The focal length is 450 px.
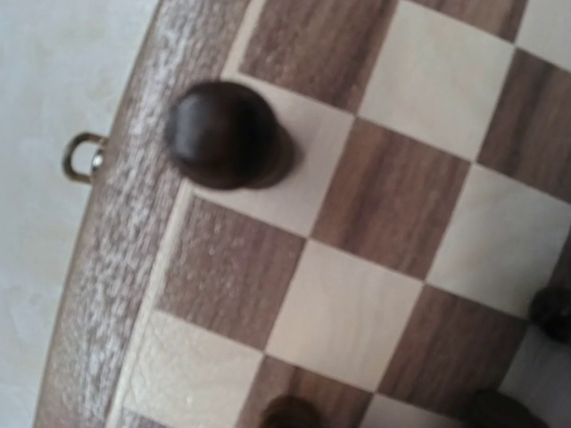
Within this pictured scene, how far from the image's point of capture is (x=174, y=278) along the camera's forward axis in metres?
0.110

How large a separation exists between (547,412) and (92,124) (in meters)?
0.155

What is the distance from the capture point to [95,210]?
110 mm

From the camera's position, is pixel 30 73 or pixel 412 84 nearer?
pixel 412 84

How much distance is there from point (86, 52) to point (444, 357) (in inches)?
5.32

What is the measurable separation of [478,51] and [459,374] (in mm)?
79

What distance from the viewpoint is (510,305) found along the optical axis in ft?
0.341

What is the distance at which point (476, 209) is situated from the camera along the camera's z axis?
103 mm

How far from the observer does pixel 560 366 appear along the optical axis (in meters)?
0.104

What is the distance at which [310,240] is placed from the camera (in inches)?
4.20

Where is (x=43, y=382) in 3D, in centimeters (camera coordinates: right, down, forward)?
(-6.8, 4.8, 11.7)

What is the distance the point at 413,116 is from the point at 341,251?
0.036 meters

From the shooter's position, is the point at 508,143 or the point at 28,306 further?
the point at 28,306

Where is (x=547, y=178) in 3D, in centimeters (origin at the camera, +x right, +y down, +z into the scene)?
(6.4, -0.9, 10.1)

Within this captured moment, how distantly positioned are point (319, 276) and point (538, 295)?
5.2 cm

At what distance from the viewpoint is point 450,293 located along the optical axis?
0.344ft

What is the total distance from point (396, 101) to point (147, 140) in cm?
6.0

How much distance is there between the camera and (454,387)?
0.350 ft

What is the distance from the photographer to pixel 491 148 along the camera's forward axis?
0.332ft

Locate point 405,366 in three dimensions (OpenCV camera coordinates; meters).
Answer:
(0.031, 0.037, 0.107)
